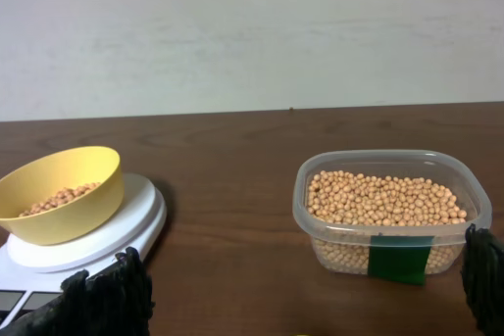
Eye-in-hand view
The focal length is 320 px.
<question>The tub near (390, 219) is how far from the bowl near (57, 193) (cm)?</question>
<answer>35.2</answer>
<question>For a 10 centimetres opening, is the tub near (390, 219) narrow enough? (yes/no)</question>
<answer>no</answer>
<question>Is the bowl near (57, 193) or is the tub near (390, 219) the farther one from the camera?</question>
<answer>bowl</answer>
